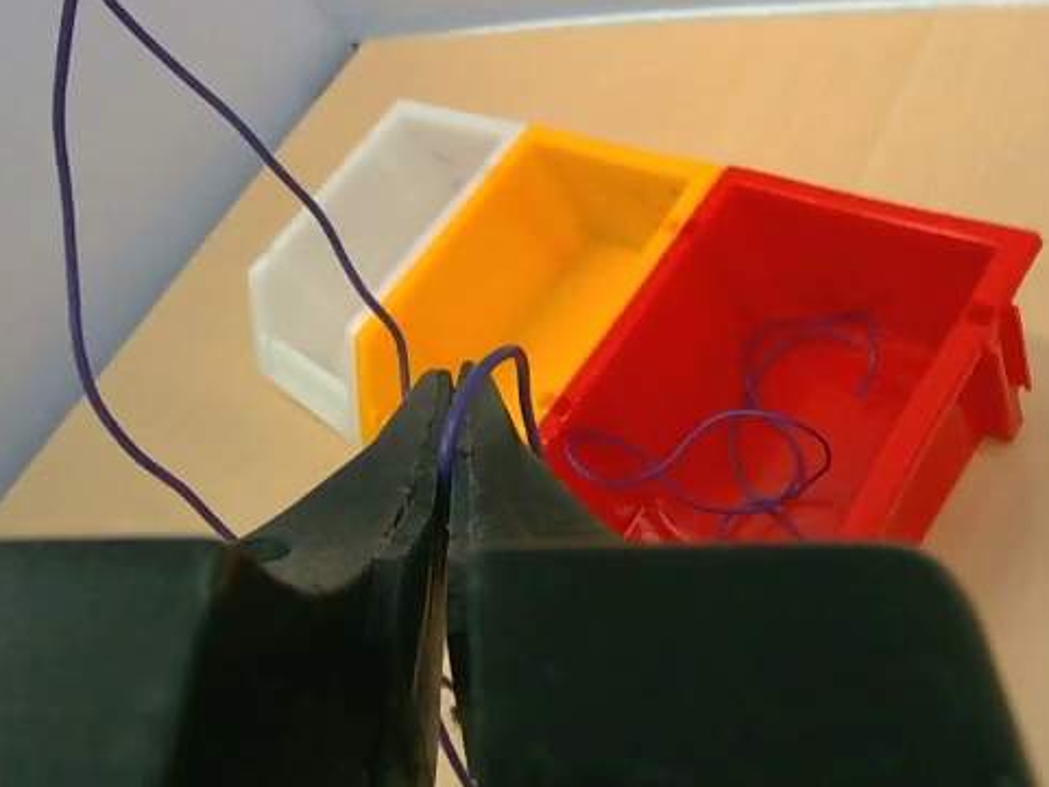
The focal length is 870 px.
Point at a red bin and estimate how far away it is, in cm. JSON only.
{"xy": [773, 249], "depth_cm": 36.3}
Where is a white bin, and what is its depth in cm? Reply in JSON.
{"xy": [404, 182], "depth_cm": 53.8}
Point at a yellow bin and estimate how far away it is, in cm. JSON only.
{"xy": [539, 260], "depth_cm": 45.2}
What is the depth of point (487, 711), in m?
0.030
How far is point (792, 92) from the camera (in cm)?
48.3
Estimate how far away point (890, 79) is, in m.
0.453
